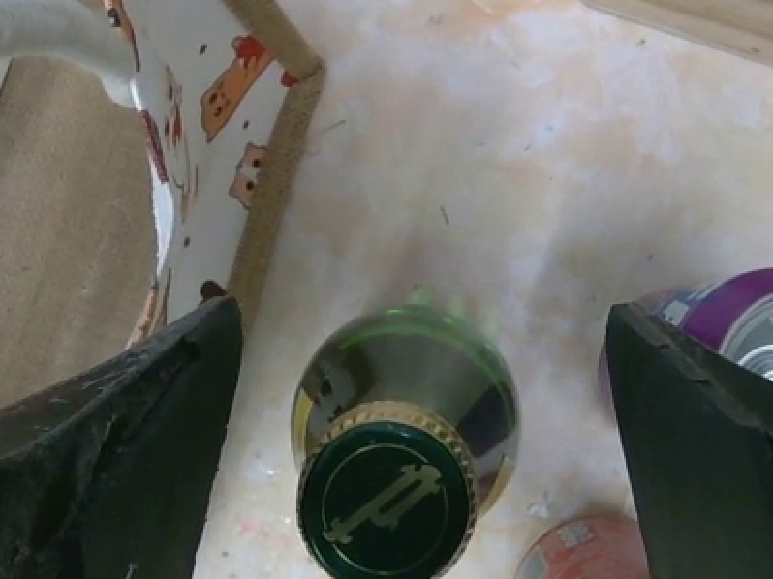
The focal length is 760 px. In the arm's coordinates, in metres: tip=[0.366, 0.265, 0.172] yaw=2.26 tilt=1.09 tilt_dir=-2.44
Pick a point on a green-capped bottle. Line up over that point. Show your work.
Green-capped bottle: pixel (403, 419)
Spot straight below the gripper: (432, 354)
Error right in the image ≈ -0.002 m
Error up in the image ≈ -0.018 m
Image right, in the arm's axes = (cos(yaw), sin(yaw)) = (cos(2.26), sin(2.26)) = (-0.636, 0.772)
Image up, in the arm's axes = (-sin(yaw), cos(yaw)) = (-0.772, -0.636)
Move = error right * image right + error up * image up = -0.002 * (-0.636, 0.772) + (-0.018) * (-0.772, -0.636) = (0.015, 0.010) m
Goal = tip + move = (0.366, 0.265) + (0.015, 0.010) = (0.381, 0.275) m
Distance to move = sqrt(0.015^2 + 0.010^2) = 0.018 m
Lined up to begin with (within 0.02 m)? 0.018 < 0.02, so yes
